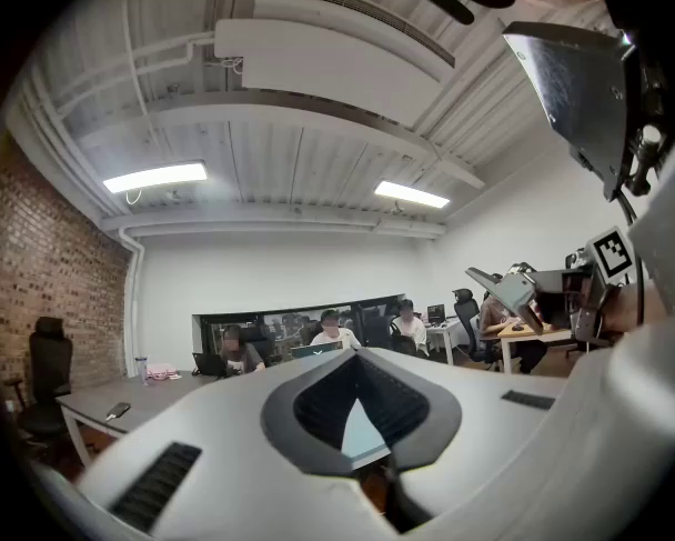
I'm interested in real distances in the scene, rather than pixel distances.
point [269, 134] to point [210, 339] straight line ... 2.60 m
viewer distance to point [210, 339] ... 1.94 m
more distant: point [213, 163] or point [330, 241] ... point [330, 241]
farther from lens, point [269, 134] or point [361, 268] ... point [361, 268]
distant one of point [247, 343], point [371, 270] ... point [371, 270]
